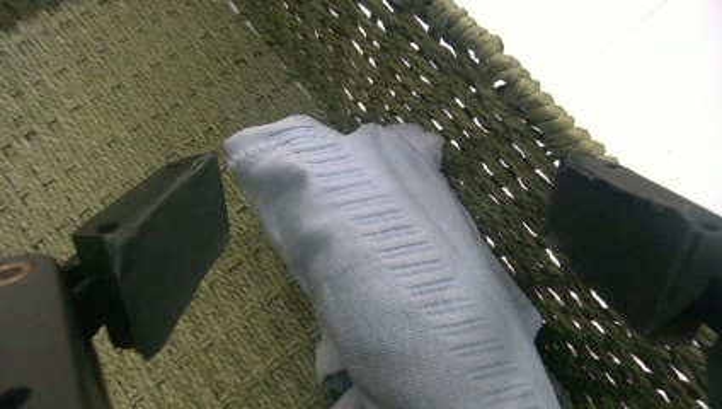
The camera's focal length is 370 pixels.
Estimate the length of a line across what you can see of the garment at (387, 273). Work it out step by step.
True span ≈ 6.2 cm
Opposite edges: (313, 305), (480, 234)
Span in pixels = √((480 - 313)² + (305 - 234)²) = 181 px
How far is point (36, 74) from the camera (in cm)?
20.3
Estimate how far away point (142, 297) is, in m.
0.065
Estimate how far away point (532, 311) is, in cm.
15.6
